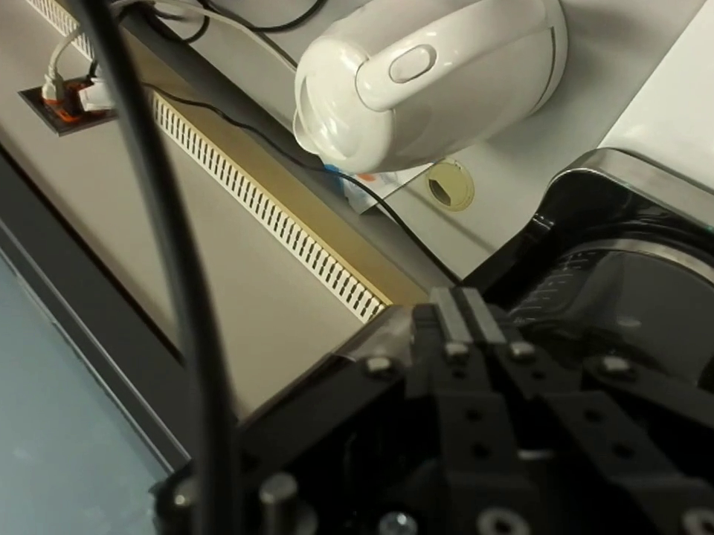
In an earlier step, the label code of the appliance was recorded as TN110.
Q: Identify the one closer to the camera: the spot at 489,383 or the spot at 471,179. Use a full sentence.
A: Of the spot at 489,383 and the spot at 471,179, nearest the camera position is the spot at 489,383.
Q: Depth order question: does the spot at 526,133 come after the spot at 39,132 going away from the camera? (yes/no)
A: no
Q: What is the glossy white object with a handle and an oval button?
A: It is an electric kettle.
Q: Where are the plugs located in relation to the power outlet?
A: The plugs are inserted in the power outlet.
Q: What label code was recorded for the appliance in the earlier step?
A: The recorded label code was TN110.
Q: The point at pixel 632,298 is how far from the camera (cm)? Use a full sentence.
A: The estimated depth of the point at pixel 632,298 from the camera is 29.9 cm.
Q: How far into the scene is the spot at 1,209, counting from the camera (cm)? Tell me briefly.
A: The spot at 1,209 sits 69.2 cm from the camera.
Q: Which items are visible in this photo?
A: The photo shows a white electric kettle, a shiny black appliance, several cables, a power outlet with plugs, a slotted white strip and part of a dark gripper.
